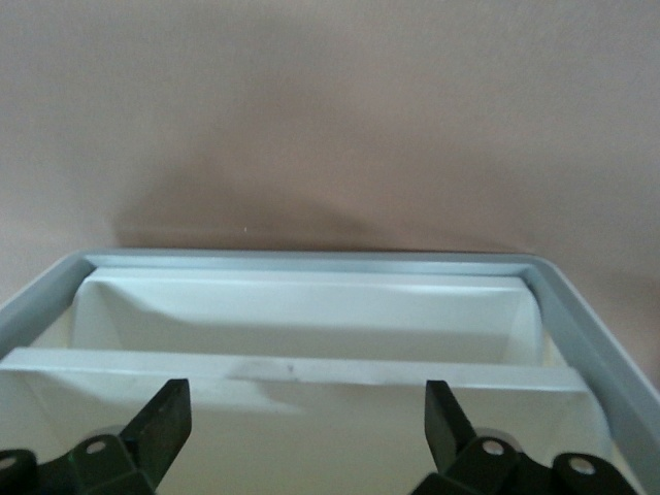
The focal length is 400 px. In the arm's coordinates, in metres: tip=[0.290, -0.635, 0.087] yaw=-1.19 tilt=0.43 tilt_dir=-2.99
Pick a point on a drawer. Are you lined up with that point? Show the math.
Drawer: pixel (310, 310)
Going straight down, the gripper lands at: (309, 395)
Error right in the image ≈ -0.009 m
Error up in the image ≈ -0.005 m (measured parallel to the ground, though from here the point appears above the landing spot)
Image right, in the arm's axes = (cos(yaw), sin(yaw)) = (cos(-1.19), sin(-1.19)) = (0.372, -0.928)
Image up, in the arm's axes = (-sin(yaw), cos(yaw)) = (0.928, 0.372)
Move = error right × image right + error up × image up = -0.009 × (0.372, -0.928) + (-0.005) × (0.928, 0.372) = (-0.008, 0.006) m
New position = tip + move = (0.290, -0.635) + (-0.008, 0.006) = (0.282, -0.629) m
Length of the move = √((-0.008)² + 0.006²) = 0.010 m
Lined up (within 0.02 m)? 0.010 < 0.02, so yes
